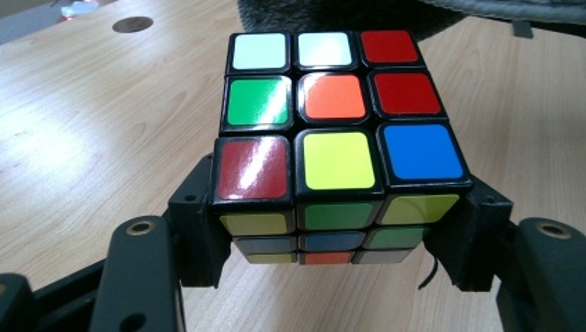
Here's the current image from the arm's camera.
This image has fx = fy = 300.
How far into the scene is point column 483, row 65, counting from the camera? Round it. Reply in plain English.

Point column 483, row 65 sits about 12 inches away.

Which of these is closer to the viewer: point column 520, row 209 or point column 398, row 129? Reply in plain English.

Point column 398, row 129 is in front.

What's the distance to point column 202, row 249 from the camera position? Round it. Reply in plain English.

About 3 inches.

